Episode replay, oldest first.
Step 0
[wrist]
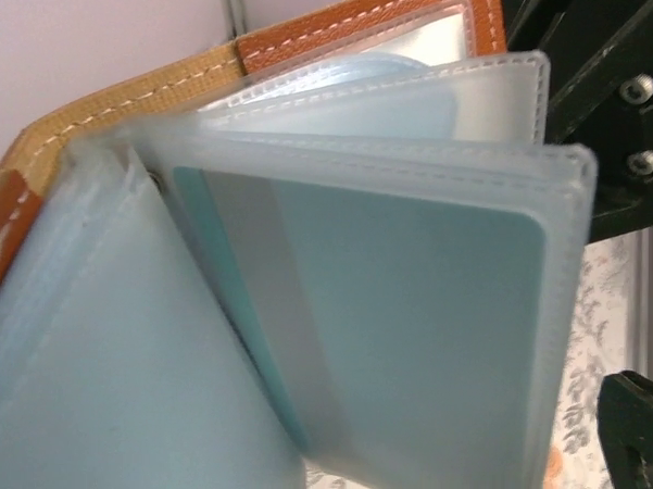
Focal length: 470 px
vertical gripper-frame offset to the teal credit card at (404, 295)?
Offset is 3.3 centimetres up.
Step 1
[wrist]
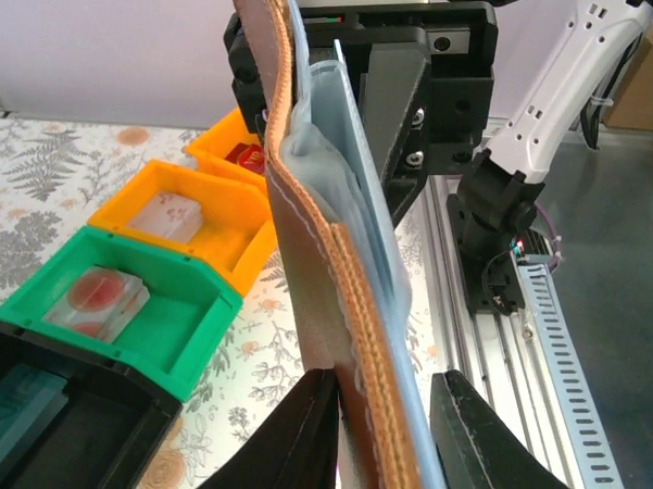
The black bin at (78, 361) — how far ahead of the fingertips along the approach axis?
Around 23.7 centimetres forward.
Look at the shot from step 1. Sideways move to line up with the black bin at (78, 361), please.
Roughly 26.1 centimetres to the left for the black bin at (78, 361).
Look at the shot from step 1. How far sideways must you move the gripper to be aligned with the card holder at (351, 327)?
Estimate: 0.6 centimetres to the left.
